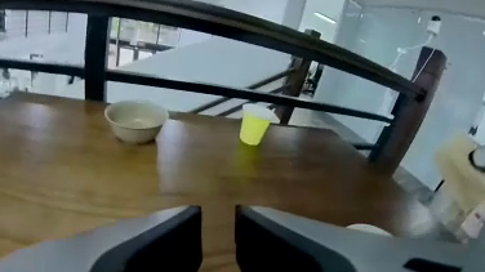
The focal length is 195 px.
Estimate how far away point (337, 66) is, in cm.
67.4
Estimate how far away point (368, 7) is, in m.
3.166
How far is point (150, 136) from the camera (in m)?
0.356
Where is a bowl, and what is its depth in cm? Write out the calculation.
Position in the image: (138, 121)
Opposite edges: (108, 122), (163, 122)
Size in the image = 163 − 108 = 55 px
Physical size ≈ 11.1 cm
Depth = focal length × physical size / size in the image = 195 × 11.1 / 55 = 39.4 cm
